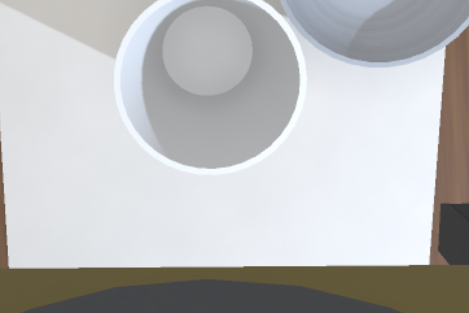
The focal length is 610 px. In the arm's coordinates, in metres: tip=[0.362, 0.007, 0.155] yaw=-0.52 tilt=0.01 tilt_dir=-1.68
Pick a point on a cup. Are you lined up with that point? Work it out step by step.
Cup: pixel (210, 80)
Where the gripper would land: (202, 58)
Offset right in the image ≈ 0.004 m
Offset up in the image ≈ -0.013 m
Image right, in the arm's axes = (cos(yaw), sin(yaw)) = (cos(-0.52), sin(-0.52)) = (0.868, -0.497)
Image up, in the arm's axes = (-sin(yaw), cos(yaw)) = (0.497, 0.868)
Move = offset right × image right + offset up × image up = 0.004 × (0.868, -0.497) + (-0.013) × (0.497, 0.868) = (-0.003, -0.013) m
New position = tip + move = (0.362, 0.007) + (-0.003, -0.013) = (0.359, -0.006) m
Length of the move = √((-0.003)² + (-0.013)²) = 0.013 m
Lined up (within 0.02 m)? 0.013 < 0.02, so yes
